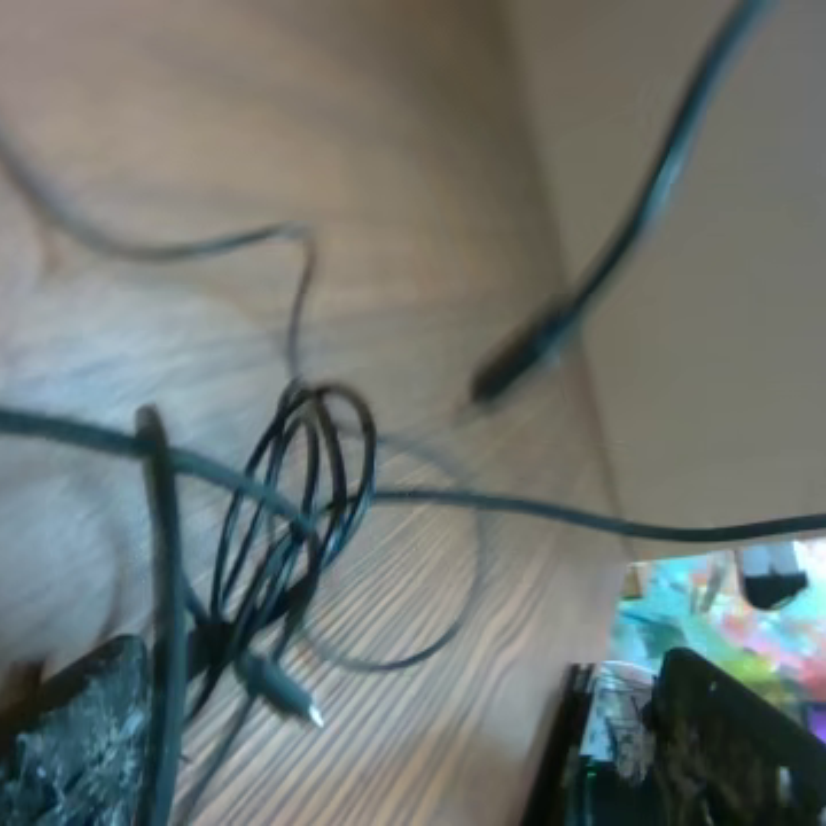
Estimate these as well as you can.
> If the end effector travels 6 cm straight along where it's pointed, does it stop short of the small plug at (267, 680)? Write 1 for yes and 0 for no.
1
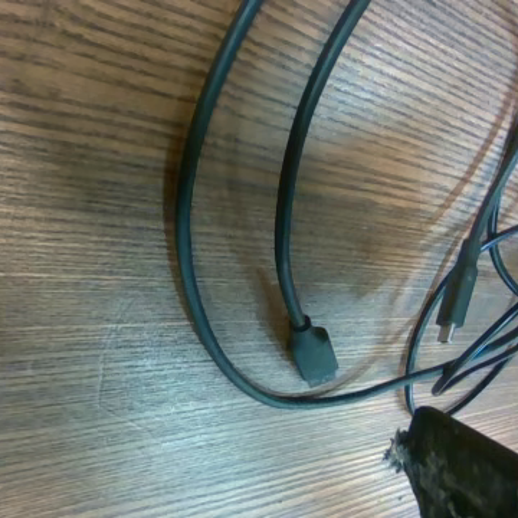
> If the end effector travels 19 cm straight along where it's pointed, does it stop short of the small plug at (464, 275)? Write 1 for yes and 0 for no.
0
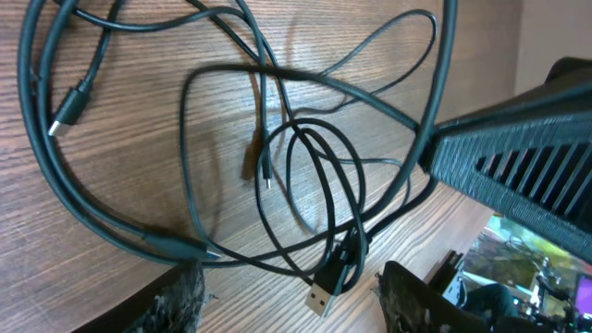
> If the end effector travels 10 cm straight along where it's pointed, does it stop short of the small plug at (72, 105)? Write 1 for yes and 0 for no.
0
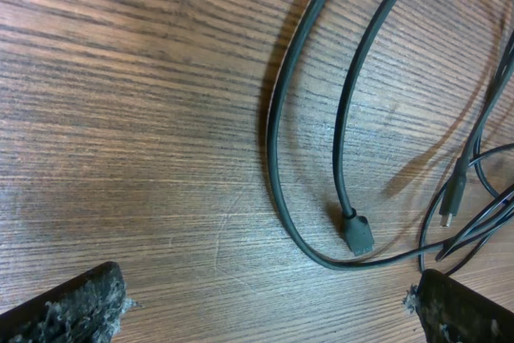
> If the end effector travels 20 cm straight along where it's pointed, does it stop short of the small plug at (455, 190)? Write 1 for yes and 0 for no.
0
